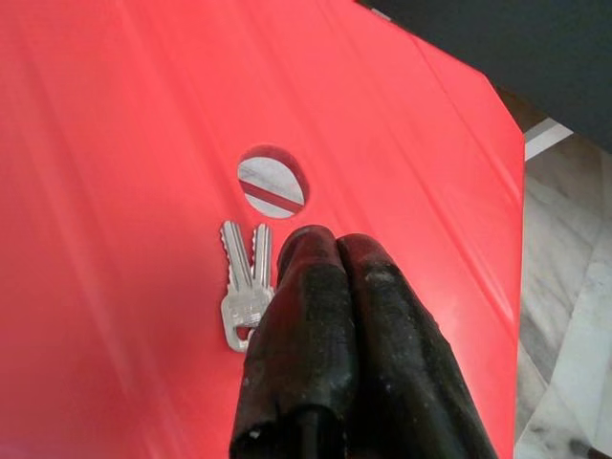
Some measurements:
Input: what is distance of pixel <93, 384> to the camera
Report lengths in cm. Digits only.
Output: 11.2
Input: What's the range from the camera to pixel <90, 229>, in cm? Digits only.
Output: 12.8
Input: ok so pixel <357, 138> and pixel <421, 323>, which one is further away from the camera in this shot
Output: pixel <357, 138>
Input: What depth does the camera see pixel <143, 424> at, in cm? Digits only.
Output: 11.2
